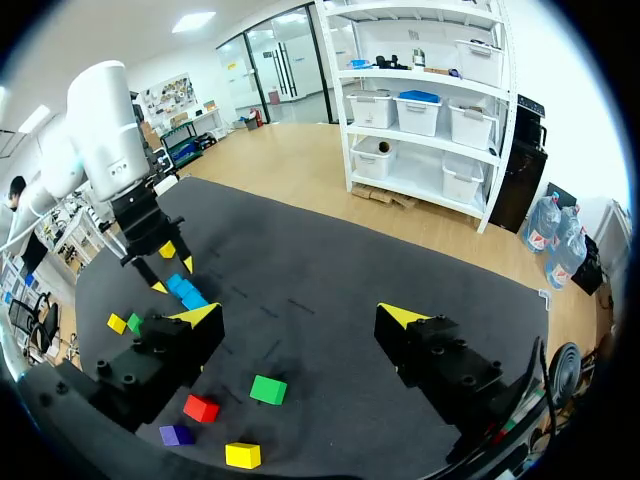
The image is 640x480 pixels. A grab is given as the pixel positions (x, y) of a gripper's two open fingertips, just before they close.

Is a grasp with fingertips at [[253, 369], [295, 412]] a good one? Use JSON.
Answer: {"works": true}

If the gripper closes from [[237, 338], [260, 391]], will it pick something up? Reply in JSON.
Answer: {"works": false, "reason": "finger_hits_object"}

